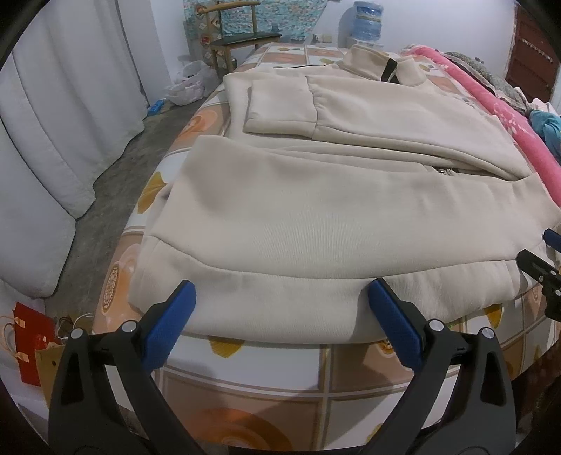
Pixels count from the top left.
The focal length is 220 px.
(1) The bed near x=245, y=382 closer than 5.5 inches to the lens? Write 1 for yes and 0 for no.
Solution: 1
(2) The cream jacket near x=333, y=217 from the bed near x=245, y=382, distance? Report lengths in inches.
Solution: 4.5 inches
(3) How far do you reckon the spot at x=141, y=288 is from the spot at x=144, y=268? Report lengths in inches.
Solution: 0.5 inches or so.
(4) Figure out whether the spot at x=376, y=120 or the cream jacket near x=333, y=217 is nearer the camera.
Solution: Looks like the cream jacket near x=333, y=217.
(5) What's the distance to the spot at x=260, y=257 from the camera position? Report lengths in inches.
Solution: I'd say 4.7 inches.
